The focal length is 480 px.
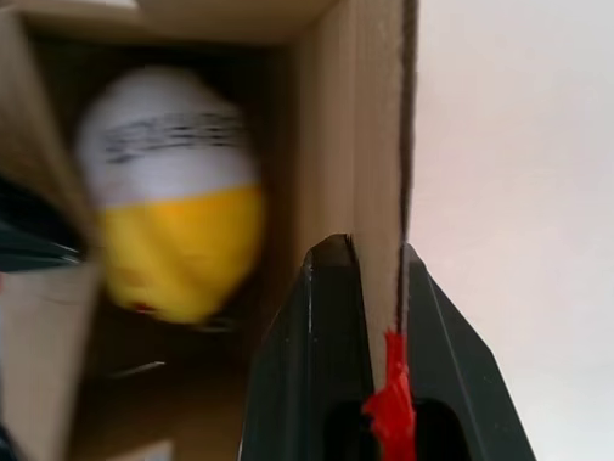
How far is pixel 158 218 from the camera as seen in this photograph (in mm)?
141

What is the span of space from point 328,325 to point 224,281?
0.305 feet

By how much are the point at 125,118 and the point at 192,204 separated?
3.2 centimetres

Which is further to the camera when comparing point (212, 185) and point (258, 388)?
point (212, 185)

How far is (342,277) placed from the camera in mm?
74

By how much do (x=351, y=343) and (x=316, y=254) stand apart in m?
0.020

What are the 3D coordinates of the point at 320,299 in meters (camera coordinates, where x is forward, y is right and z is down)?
(0.070, 0.002, 0.010)

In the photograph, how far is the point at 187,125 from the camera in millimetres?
148

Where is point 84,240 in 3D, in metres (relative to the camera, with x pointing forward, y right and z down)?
(0.140, -0.063, 0.003)

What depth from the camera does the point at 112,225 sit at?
140 millimetres

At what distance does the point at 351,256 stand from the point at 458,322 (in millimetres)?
22

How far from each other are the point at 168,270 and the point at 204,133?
4.3cm

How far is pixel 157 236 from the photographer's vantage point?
0.142 m

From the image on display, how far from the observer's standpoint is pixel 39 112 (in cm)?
13.7

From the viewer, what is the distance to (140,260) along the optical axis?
0.466 ft

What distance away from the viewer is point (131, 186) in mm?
140

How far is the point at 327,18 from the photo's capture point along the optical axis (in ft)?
0.366

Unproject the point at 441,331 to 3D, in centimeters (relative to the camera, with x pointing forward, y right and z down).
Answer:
(6.6, 1.9, 1.4)

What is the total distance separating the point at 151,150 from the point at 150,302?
4.5cm

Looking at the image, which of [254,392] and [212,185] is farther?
[212,185]
